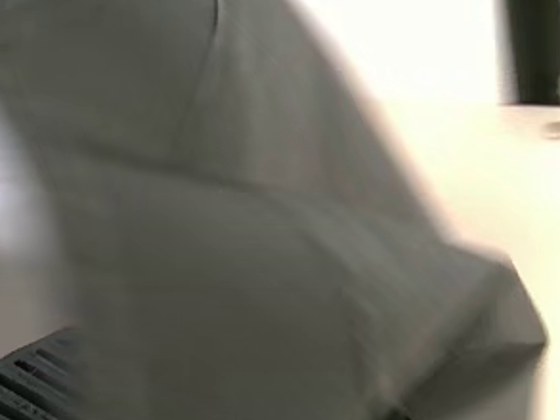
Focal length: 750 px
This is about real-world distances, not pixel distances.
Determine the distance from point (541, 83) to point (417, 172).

91 mm

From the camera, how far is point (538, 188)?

467 mm

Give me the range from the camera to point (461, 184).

485 mm

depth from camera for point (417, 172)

501 mm

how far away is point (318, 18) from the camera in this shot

498 mm

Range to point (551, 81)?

478 mm

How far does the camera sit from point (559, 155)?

475 mm

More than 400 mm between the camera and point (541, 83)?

yes

